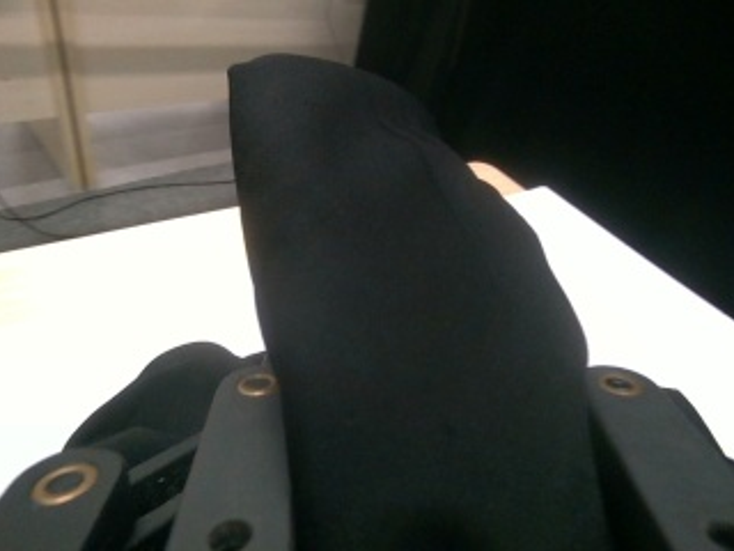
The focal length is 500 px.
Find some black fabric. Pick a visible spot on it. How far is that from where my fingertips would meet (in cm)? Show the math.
Where the fingertips would meet: at (405, 308), depth ≈ 11.4 cm
Black fabric: at (425, 338), depth ≈ 7.3 cm
Forward = object depth - fingertip depth = 7.3 - 11.4 = -4.1 cm
Right of the fingertips ≈ 0.0 cm
Down from the fingertips ≈ 0.2 cm
Total distance = sqrt(forward^2 + right^2 + down^2) = sqrt((-4.1)^2 + 0.0^2 + 0.2^2) = 4.1 cm
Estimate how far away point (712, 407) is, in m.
0.42
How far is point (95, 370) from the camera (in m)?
0.32
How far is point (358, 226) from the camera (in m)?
0.09
